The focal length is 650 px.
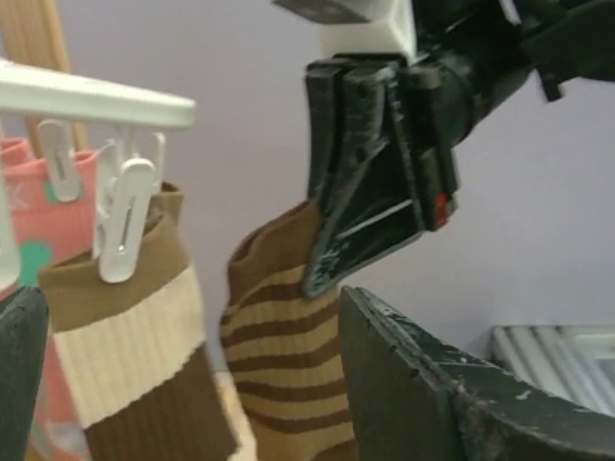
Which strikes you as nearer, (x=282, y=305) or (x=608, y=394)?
(x=282, y=305)

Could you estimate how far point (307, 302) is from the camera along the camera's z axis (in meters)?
0.354

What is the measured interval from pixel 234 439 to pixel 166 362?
0.084 metres

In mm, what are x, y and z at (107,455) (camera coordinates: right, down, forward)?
(-91, 104, 285)

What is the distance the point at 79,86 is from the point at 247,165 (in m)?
0.499

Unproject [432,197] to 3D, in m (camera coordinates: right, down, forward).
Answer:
(0.065, -0.018, 0.365)

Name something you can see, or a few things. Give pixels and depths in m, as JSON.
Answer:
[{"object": "wide-striped sock", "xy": [145, 372], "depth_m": 0.283}]

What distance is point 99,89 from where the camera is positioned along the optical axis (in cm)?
21.9

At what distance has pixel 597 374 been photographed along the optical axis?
0.774m

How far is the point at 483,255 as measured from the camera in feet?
2.611

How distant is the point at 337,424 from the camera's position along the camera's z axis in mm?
393

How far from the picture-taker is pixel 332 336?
0.369 metres

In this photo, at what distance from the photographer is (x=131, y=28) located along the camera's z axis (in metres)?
0.631

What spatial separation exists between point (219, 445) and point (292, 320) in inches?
3.03

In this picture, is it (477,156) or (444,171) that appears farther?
(477,156)

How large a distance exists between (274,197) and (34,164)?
1.279ft

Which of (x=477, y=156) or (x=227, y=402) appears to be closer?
(x=227, y=402)

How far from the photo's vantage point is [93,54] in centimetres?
64.0
